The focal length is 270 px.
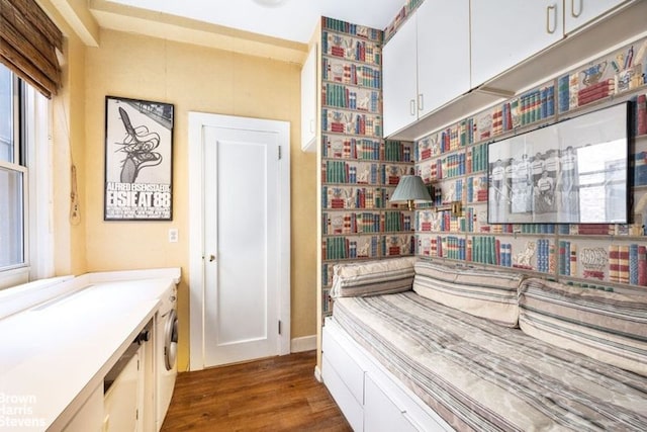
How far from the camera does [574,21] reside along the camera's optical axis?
1036 mm

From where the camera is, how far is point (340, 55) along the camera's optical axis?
7.24 ft

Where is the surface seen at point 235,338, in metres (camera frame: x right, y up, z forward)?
(-0.82, -1.13, 2.48)

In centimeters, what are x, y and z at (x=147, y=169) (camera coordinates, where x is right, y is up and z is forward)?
(-147, 39, 224)

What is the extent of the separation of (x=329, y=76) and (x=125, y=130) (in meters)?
1.71

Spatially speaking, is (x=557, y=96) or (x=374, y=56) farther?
(x=374, y=56)

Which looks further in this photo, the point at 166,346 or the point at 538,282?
the point at 166,346

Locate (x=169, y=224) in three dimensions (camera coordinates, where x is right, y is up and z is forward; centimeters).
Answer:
(-133, -7, 232)

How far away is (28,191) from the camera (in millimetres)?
1805

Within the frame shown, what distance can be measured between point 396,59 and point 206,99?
65.6 inches

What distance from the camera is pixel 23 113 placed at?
5.82ft

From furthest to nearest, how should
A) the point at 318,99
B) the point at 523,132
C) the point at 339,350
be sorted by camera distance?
the point at 318,99
the point at 339,350
the point at 523,132

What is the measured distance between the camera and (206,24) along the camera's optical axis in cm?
223

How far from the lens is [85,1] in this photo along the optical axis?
6.30 feet

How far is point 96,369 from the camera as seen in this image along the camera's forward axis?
0.83m

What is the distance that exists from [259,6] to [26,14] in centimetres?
139

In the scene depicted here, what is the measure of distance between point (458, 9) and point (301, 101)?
4.94 feet

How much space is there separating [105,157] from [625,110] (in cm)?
316

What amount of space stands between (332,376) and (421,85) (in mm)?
2133

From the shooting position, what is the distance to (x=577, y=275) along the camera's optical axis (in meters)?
1.28

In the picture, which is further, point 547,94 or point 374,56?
point 374,56

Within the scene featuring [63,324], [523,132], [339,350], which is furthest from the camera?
[339,350]

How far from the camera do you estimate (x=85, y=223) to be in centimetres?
212
